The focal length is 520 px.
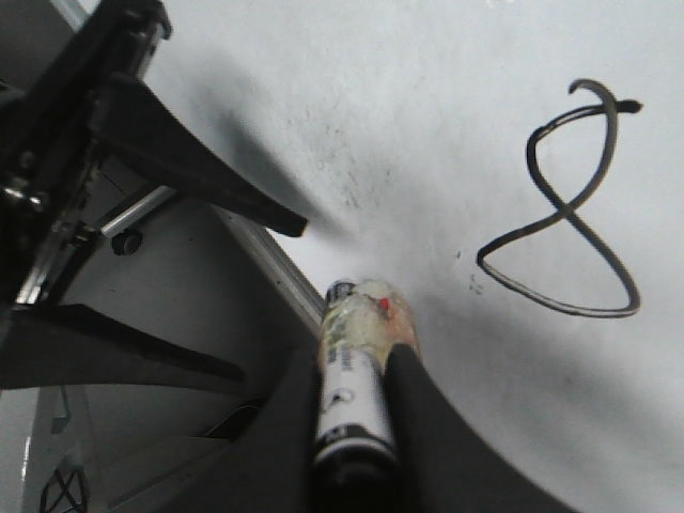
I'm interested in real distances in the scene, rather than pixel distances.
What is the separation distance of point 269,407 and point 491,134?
0.132m

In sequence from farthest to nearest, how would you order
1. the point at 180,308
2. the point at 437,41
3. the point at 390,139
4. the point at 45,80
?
1. the point at 180,308
2. the point at 390,139
3. the point at 437,41
4. the point at 45,80

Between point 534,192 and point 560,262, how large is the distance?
2.5 centimetres

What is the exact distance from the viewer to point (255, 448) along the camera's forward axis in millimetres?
76

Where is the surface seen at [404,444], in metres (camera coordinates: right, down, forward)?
(0.008, 0.029, 0.076)

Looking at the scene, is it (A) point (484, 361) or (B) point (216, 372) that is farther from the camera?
(A) point (484, 361)

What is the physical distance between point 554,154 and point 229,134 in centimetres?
17.6

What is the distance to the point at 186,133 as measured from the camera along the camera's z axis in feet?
0.530

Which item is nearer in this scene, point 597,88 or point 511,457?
point 597,88

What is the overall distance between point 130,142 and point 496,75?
0.120 m

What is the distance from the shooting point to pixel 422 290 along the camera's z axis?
21.8 cm

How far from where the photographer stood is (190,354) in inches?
6.48

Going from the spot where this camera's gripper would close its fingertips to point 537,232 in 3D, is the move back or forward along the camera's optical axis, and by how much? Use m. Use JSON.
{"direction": "forward", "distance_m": 0.063}

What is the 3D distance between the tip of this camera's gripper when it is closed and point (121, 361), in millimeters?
76

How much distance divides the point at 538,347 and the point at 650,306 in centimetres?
4.1

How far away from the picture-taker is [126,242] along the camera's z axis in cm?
131.0

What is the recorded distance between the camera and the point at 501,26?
173mm

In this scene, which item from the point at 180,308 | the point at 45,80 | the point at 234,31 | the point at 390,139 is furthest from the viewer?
the point at 180,308

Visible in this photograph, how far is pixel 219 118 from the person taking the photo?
28.7cm

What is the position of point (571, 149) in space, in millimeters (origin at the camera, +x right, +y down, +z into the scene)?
(71, -31, 167)

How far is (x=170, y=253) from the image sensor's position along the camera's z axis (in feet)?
4.321

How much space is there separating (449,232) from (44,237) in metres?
0.140

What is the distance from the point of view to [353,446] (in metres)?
0.075

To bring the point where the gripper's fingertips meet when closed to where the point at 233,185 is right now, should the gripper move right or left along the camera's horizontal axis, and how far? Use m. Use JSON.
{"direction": "left", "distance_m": 0.036}

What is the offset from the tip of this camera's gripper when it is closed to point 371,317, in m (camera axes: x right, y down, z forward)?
(0.006, -0.013, 0.016)

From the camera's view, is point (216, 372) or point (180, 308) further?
point (180, 308)

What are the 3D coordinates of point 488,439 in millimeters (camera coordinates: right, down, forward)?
(58, 79, 213)
